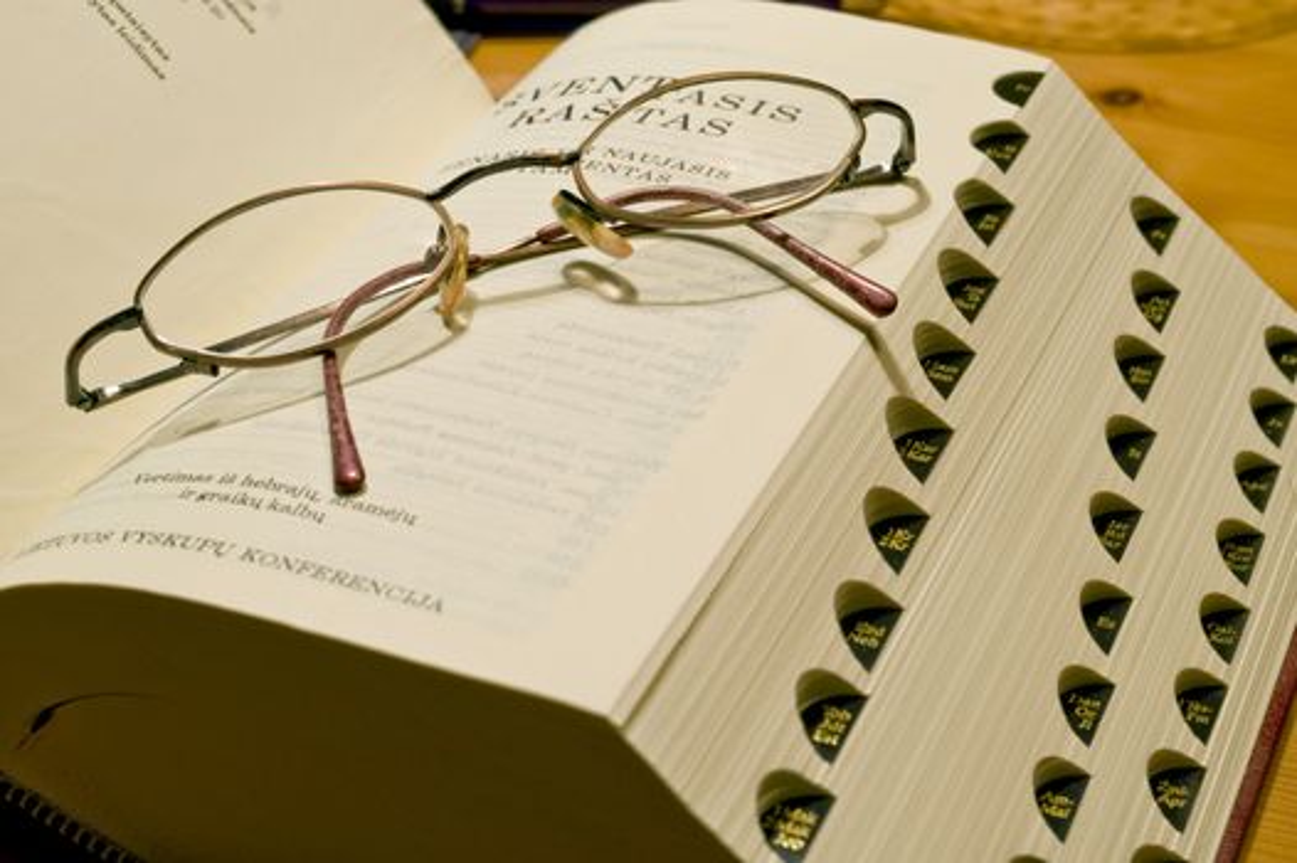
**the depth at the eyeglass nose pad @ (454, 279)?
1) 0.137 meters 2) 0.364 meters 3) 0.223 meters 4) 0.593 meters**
2)

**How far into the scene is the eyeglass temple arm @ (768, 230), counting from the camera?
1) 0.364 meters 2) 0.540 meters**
1)

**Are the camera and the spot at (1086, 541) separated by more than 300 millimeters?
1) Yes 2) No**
1)

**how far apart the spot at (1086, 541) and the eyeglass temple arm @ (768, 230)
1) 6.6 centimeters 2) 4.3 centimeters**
1)

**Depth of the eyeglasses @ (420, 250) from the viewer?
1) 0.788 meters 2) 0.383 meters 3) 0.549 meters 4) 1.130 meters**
2)

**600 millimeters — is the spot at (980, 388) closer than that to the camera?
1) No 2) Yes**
2)

